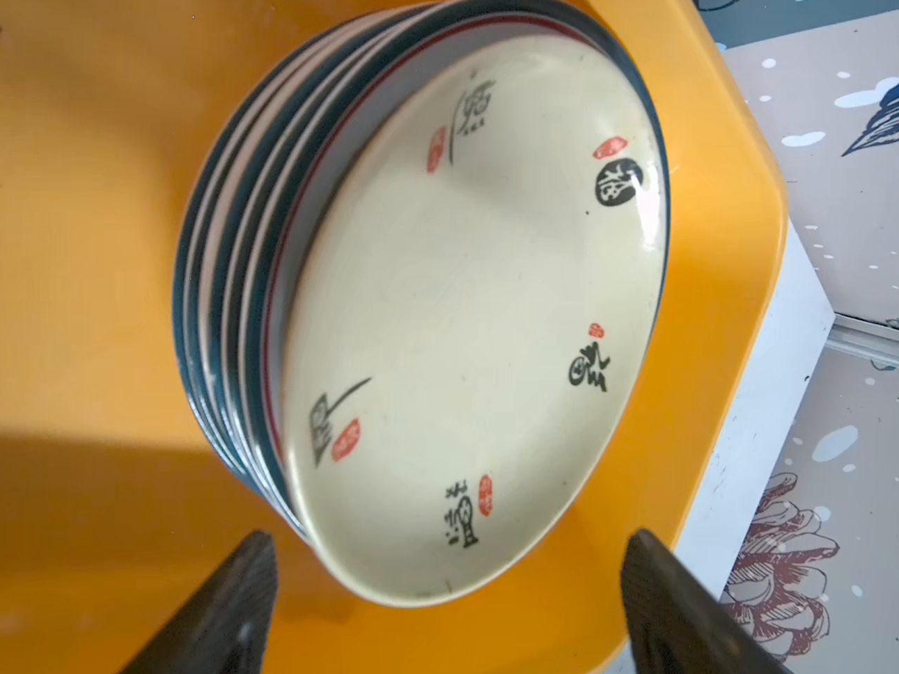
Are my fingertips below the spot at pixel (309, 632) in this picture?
No.
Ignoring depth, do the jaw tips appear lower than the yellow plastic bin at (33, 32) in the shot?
Yes.
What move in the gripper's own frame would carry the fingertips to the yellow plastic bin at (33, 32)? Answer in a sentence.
The hand-frame displacement from the fingertips to the yellow plastic bin is 9.5 cm left, 8.8 cm up and 6.3 cm forward.
